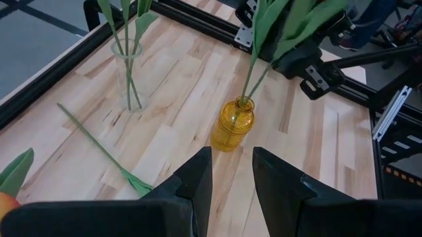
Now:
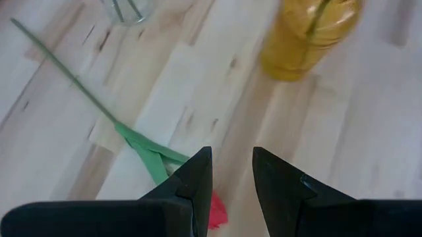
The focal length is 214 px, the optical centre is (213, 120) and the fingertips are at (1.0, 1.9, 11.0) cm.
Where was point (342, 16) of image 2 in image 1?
[246, 122]
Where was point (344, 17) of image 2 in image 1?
[247, 122]
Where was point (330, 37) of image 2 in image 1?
[242, 131]
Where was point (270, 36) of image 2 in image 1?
[215, 126]
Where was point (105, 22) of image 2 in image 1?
[118, 109]
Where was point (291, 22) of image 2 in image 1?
[223, 122]
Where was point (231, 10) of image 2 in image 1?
[194, 108]
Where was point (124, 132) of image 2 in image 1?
[127, 175]
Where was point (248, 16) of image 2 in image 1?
[204, 112]
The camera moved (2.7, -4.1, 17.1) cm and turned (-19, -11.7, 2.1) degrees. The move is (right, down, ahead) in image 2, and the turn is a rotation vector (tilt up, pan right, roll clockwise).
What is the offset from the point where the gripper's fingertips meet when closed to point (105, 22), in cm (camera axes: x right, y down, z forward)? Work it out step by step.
Same point in image 1: (118, 109)
Lens distortion: small
With the camera's turn undone = (118, 109) rotated by (19, 11.7, -2.1) degrees = (161, 40)
Shift in x = 161 - 105 = 56 px
Pixels from centre = 161 - 213 = -52 px
Depth = (focal length × move right - pixels from centre × move ahead) / shift = (214 × 2.7 - (-52) × 17.1) / 56 = (577.8 - (-889.2)) / 56 = 1467 / 56 = 26.2 cm
Right of the camera ≈ -13.4 cm
Down from the camera ≈ -12.2 cm
From the fingertips = (right, down, depth) - fingertips = (-13.4, -12.2, 26.2) - (1.0, 1.9, 11.0) = (-14.4, -14.1, 15.2) cm
Between the fingers? no
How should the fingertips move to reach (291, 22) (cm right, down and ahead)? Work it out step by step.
Same point in image 1: (223, 122)
Lens distortion: small
With the camera's turn undone = (223, 122) rotated by (19, 11.7, -2.1) degrees = (269, 46)
Shift in y = 46 - 22 = 24 px
Pixels from centre = 46 - 120 = -74 px
Depth = (focal length × move down - pixels from centre × move ahead) / shift = (214 × (-4.1) - (-74) × 17.1) / 24 = (-877.4 - (-1265.4)) / 24 = 388 / 24 = 16.2 cm
Right of the camera = (x - centre x) × depth / focal length = (291 - 213) × 16.2 / 214 = 5.9 cm
Down from the camera = (y - centre y) × depth / focal length = (22 - 120) × 16.2 / 214 = -7.4 cm
From the fingertips = (right, down, depth) - fingertips = (5.9, -7.4, 16.2) - (1.0, 1.9, 11.0) = (4.9, -9.3, 5.2) cm
Between the fingers? no
